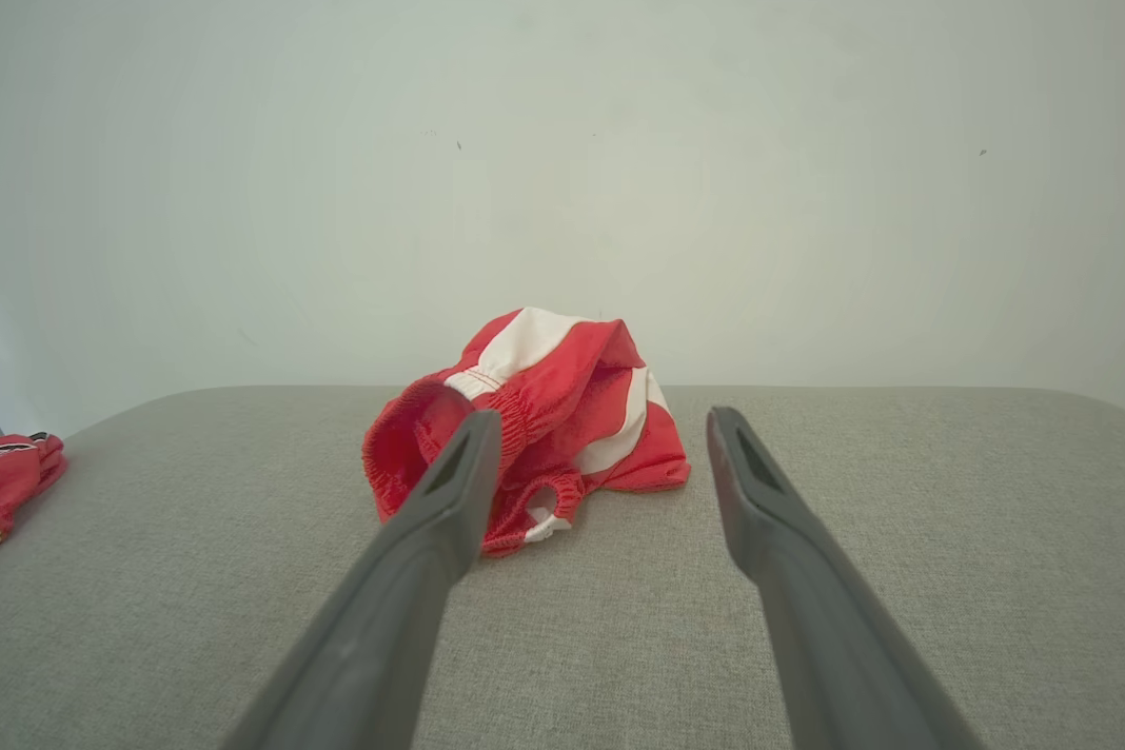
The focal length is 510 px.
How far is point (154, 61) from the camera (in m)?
0.642
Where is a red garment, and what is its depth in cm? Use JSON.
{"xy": [553, 369], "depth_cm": 27.9}
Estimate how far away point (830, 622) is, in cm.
6.6
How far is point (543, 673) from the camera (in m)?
0.237
